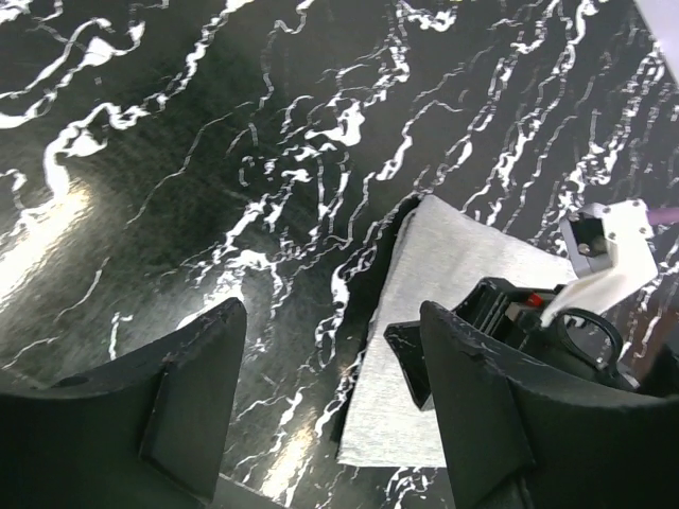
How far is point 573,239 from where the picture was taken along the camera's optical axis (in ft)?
0.767

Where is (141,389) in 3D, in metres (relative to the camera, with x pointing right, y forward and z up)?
(-0.035, 0.072, -0.023)

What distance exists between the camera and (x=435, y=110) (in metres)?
0.391

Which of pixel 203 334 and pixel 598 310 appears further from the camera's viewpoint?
pixel 598 310

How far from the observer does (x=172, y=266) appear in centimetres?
29.8

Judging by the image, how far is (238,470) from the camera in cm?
32.9

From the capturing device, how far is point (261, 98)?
1.045ft

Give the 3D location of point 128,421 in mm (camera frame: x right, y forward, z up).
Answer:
(-35, 67, -27)

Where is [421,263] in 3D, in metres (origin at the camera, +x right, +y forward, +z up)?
(0.076, 0.392, -0.005)

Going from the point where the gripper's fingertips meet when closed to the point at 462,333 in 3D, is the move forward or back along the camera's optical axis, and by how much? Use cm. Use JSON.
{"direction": "back", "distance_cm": 3.9}

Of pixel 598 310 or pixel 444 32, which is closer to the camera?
pixel 598 310

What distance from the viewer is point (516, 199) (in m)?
0.444

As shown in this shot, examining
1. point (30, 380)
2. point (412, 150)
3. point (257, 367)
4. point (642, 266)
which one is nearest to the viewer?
point (642, 266)

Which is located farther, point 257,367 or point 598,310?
point 257,367

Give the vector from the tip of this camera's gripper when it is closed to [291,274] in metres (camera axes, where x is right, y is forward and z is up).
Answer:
(-0.039, 0.189, 0.007)

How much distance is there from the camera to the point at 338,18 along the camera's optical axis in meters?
0.343

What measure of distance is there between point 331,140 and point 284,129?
41mm

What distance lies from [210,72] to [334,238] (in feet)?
0.519

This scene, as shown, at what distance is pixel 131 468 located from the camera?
0.069m

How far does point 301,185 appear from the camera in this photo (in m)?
0.337

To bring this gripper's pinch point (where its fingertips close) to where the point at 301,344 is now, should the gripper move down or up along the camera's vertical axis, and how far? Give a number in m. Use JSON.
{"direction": "down", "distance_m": 0.052}

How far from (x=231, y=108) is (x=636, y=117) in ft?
1.710

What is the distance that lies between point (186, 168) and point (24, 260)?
117 mm

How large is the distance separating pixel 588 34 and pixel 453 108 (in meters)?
0.232

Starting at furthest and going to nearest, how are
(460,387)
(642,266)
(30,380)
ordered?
(30,380)
(642,266)
(460,387)

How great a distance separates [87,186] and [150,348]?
0.743 feet

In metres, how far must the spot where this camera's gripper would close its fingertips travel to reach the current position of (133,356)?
0.073
